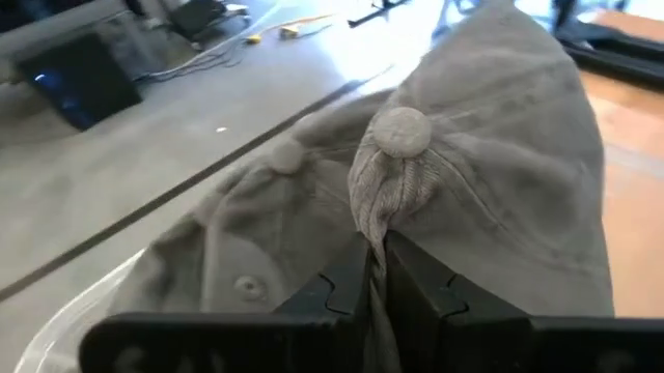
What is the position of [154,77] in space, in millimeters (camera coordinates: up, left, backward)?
(872, 1398, -2576)

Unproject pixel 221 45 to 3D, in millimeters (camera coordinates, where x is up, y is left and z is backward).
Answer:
(1190, 931, -2742)

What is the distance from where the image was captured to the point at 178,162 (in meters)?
1.844

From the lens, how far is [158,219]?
62.32 inches

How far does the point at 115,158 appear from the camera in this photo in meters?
1.957

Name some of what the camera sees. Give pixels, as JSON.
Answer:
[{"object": "grey cap", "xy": [498, 155]}, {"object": "top button", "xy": [399, 131]}]

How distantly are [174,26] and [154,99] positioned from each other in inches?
28.98

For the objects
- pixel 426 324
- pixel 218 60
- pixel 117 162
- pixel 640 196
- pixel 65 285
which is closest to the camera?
pixel 426 324

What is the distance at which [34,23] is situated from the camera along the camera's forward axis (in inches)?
82.17

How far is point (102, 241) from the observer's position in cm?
153.7

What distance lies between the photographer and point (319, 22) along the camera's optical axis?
105.84 inches

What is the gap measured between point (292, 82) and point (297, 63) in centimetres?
22.3

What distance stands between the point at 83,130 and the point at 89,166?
474 mm

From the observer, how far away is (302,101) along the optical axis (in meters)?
2.027

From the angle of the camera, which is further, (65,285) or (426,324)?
(65,285)

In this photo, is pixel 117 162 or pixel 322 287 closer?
pixel 322 287

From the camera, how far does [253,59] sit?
2481mm

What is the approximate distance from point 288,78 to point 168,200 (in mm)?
1105
